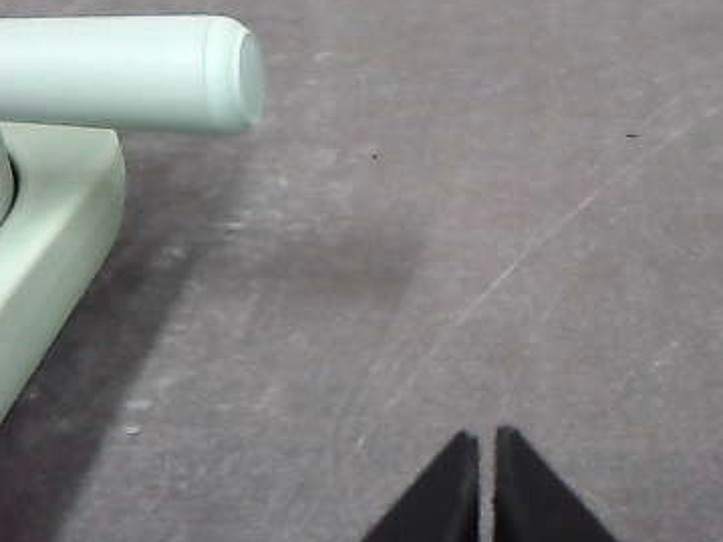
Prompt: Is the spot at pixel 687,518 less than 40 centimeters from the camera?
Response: Yes

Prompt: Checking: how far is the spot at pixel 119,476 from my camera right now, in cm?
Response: 27.8 centimeters

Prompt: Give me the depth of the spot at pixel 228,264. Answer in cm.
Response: 36.2 centimeters

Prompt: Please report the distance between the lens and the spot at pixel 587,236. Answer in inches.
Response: 14.2 inches

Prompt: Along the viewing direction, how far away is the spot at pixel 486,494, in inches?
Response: 10.2 inches

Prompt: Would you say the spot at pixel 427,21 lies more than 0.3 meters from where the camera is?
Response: Yes

